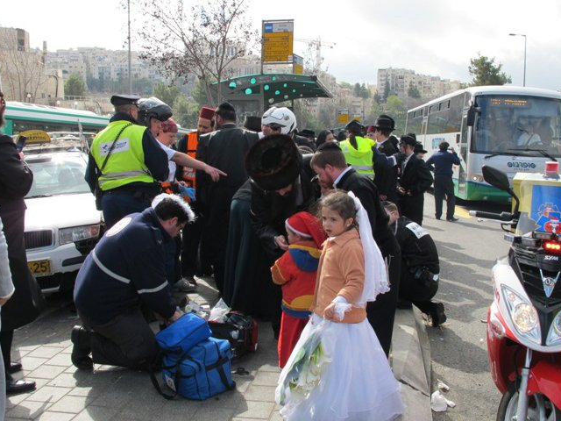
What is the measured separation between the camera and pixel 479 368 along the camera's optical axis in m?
4.69

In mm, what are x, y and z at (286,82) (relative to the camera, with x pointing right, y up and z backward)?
(123, 2758, -12023)

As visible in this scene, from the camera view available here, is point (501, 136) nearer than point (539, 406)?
No

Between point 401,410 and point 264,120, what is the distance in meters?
3.07

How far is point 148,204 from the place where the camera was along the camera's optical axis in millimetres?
5243

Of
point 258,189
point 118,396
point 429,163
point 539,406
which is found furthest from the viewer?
point 429,163

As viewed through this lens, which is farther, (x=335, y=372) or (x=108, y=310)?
(x=108, y=310)

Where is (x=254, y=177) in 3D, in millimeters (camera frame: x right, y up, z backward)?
(-203, 258, -4398)

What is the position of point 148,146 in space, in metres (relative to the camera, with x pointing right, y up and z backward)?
(-1.18, 0.58, -5.05)

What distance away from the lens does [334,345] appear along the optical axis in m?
3.18

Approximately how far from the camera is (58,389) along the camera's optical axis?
12.8ft

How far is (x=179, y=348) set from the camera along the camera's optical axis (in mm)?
3814

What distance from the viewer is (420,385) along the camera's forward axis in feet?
13.4

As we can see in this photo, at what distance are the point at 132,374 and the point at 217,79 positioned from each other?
14194 millimetres

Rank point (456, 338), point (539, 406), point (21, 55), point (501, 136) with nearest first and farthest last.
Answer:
point (539, 406)
point (456, 338)
point (501, 136)
point (21, 55)

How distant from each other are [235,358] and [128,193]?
1847 mm

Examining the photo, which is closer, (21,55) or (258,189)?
(258,189)

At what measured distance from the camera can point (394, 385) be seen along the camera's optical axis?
132 inches

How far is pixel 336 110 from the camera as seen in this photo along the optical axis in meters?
62.0

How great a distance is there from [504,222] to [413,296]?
5.49 feet

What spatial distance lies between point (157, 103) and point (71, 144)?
5386 millimetres

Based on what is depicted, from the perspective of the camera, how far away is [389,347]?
13.8 ft

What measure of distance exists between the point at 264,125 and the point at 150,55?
13364 mm
